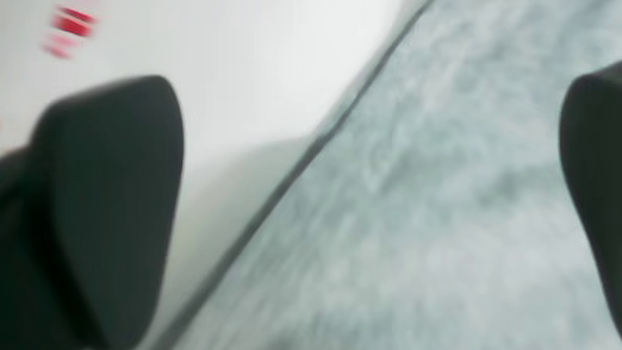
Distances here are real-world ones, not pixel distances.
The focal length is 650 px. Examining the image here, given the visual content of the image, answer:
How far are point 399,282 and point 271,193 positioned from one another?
0.047 metres

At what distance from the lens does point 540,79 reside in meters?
0.210

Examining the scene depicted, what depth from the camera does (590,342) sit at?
0.657ft

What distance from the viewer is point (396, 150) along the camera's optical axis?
0.200 meters

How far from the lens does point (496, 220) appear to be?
201 mm

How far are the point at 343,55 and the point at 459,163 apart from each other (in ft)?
0.164

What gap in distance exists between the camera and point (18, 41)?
190 mm

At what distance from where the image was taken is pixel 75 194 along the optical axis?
83 millimetres

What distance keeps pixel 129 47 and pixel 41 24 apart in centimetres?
2.4

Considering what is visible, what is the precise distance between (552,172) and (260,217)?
9.6 cm

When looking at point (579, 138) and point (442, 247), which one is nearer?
point (579, 138)

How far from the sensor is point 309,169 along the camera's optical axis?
19.5cm

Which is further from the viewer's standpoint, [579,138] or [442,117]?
[442,117]

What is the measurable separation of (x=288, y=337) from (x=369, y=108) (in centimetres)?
7.2

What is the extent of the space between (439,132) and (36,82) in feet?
0.382

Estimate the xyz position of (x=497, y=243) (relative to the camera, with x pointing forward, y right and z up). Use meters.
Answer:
(0.200, 0.060, -0.022)

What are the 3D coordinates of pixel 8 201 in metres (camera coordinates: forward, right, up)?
(0.080, -0.034, -0.003)

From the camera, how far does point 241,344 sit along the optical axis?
0.610 ft

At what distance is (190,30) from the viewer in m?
0.197

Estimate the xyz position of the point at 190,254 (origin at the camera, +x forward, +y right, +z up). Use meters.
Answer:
(0.188, -0.032, -0.022)
